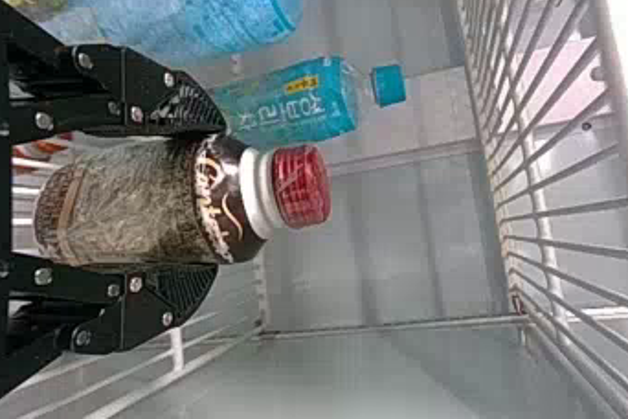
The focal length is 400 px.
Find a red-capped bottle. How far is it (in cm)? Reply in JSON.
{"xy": [179, 201], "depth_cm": 16.1}
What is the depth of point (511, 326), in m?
0.379
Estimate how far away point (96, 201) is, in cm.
17.2
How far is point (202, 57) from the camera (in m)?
0.206
